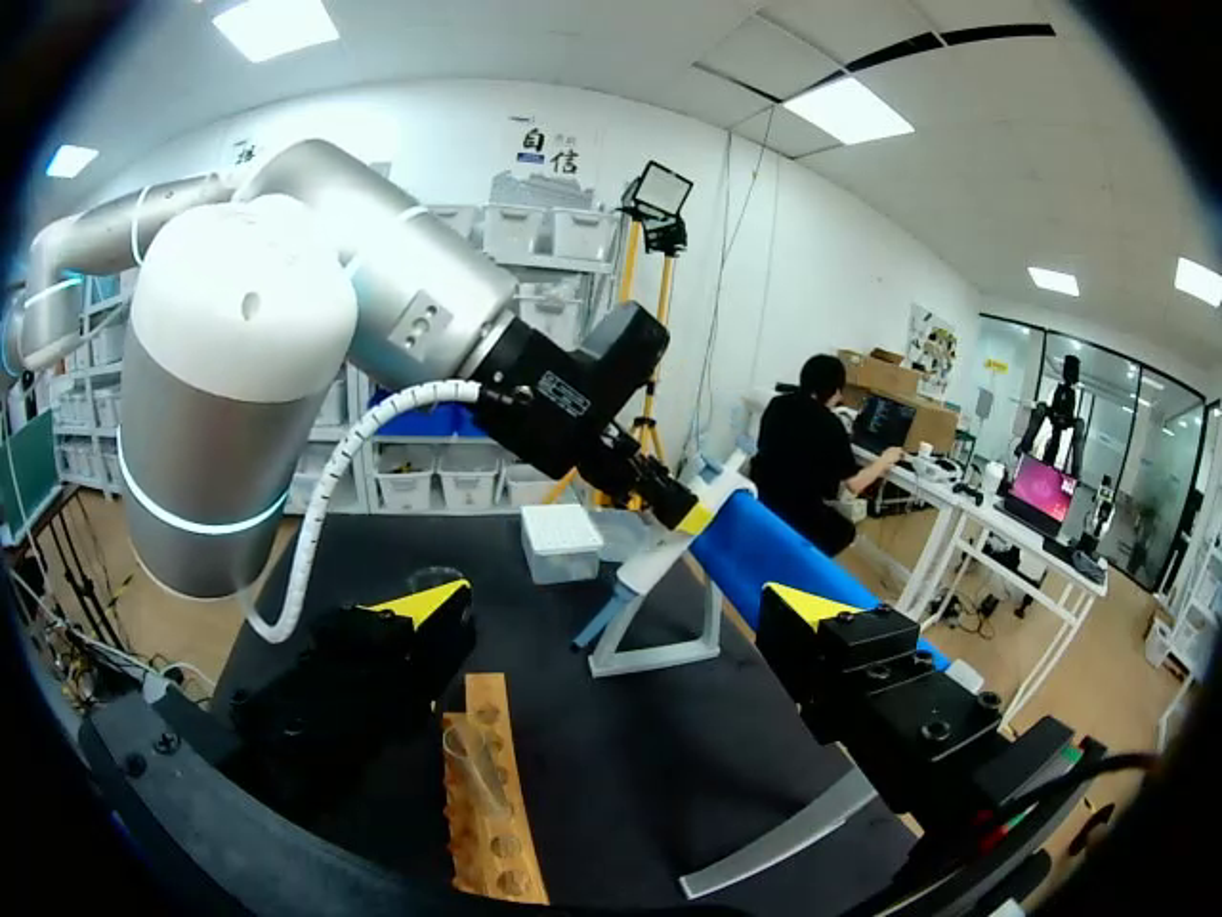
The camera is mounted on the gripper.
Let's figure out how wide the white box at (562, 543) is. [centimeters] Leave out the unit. 11.4
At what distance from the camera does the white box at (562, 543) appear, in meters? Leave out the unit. 0.566
